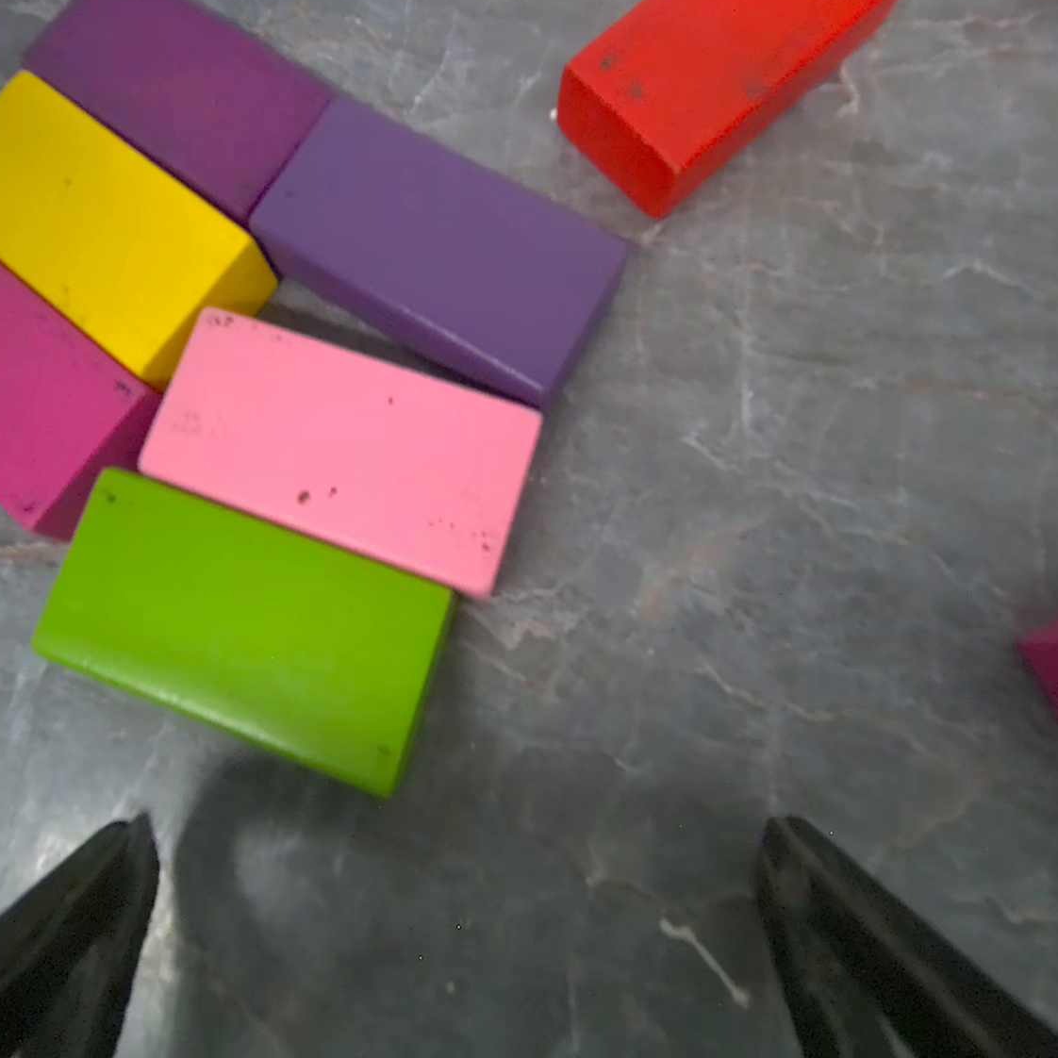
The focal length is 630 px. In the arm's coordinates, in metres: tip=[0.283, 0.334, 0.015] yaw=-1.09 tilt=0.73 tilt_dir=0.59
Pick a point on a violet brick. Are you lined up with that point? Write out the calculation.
Violet brick: pixel (432, 239)
Where the gripper would land if lowered straight down: (464, 841)
Error right in the image ≈ -0.004 m
Error up in the image ≈ 0.090 m
Image right, in the arm's axes = (cos(yaw), sin(yaw)) = (cos(-1.09), sin(-1.09)) = (0.462, -0.887)
Image up, in the arm's axes = (-sin(yaw), cos(yaw)) = (0.887, 0.462)
Move = error right * image right + error up * image up = -0.004 * (0.462, -0.887) + 0.090 * (0.887, 0.462) = (0.078, 0.045) m
New position = tip + move = (0.283, 0.334) + (0.078, 0.045) = (0.361, 0.379) m
Length of the move = sqrt(0.078^2 + 0.045^2) = 0.090 m
Lined up (within 0.02 m)? 0.090 >= 0.02, so no
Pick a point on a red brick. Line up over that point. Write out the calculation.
Red brick: pixel (725, 55)
Where the gripper would land if lowered straight down: (464, 841)
Error right in the image ≈ 0.047 m
Error up in the image ≈ 0.123 m
Image right, in the arm's axes = (cos(yaw), sin(yaw)) = (cos(-1.09), sin(-1.09)) = (0.462, -0.887)
Image up, in the arm's axes = (-sin(yaw), cos(yaw)) = (0.887, 0.462)
Move = error right * image right + error up * image up = 0.047 * (0.462, -0.887) + 0.123 * (0.887, 0.462) = (0.131, 0.015) m
New position = tip + move = (0.283, 0.334) + (0.131, 0.015) = (0.414, 0.349) m
Length of the move = sqrt(0.131^2 + 0.015^2) = 0.132 m
Lined up before the move (within 0.02 m)? 0.132 >= 0.02, so no
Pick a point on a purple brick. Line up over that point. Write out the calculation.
Purple brick: pixel (176, 74)
Where the gripper would land if lowered straight down: (464, 841)
Error right in the image ≈ -0.053 m
Error up in the image ≈ 0.125 m
Image right, in the arm's axes = (cos(yaw), sin(yaw)) = (cos(-1.09), sin(-1.09)) = (0.462, -0.887)
Image up, in the arm's axes = (-sin(yaw), cos(yaw)) = (0.887, 0.462)
Move = error right * image right + error up * image up = -0.053 * (0.462, -0.887) + 0.125 * (0.887, 0.462) = (0.086, 0.105) m
New position = tip + move = (0.283, 0.334) + (0.086, 0.105) = (0.369, 0.439) m
Length of the move = sqrt(0.086^2 + 0.105^2) = 0.136 m
Lined up before the move (within 0.02 m)? 0.136 >= 0.02, so no
